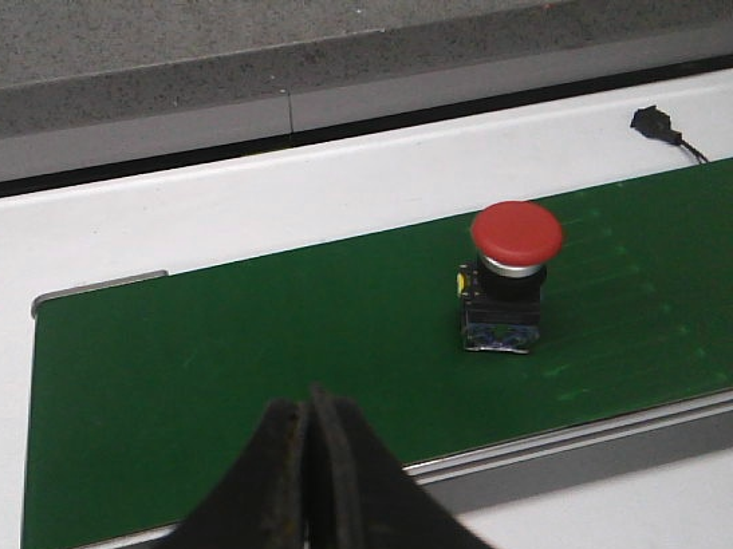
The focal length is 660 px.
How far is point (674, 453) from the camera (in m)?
0.362
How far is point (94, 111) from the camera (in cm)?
50.6
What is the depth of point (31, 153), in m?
0.528
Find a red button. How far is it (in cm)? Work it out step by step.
Position in the image: (517, 237)
Edge pixels: (472, 235), (563, 235)
Size in the image = 563 − 472 = 91 px
Actual size ≈ 3.8 cm
Distance = focal length × actual size ÷ size in the image = 660 × 3.8 ÷ 91 = 27.6 cm
